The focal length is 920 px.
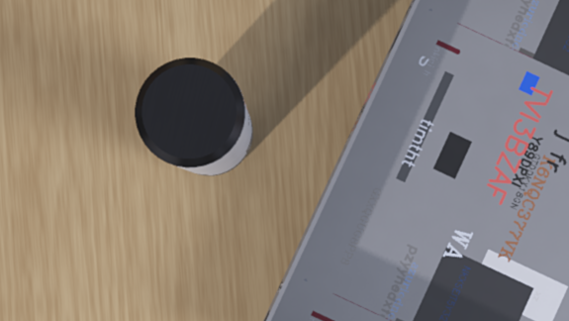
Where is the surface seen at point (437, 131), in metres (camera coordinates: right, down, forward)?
(0.095, -0.018, 0.570)

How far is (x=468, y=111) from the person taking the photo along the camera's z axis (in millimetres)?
571

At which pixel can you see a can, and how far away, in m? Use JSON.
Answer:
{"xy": [194, 117], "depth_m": 0.438}

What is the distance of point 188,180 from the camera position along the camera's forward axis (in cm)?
57.1

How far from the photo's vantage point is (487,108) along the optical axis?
571 millimetres

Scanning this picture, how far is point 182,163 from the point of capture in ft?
1.44

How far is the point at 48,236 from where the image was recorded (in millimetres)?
569

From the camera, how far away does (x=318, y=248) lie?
56.6cm

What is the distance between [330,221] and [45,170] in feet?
0.59

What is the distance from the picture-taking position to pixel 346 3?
0.58 m

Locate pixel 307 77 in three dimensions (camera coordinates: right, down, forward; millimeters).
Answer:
(14, -52, 574)

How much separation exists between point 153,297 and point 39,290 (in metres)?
0.07

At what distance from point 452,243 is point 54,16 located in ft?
0.93

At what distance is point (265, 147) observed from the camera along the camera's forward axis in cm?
57.2
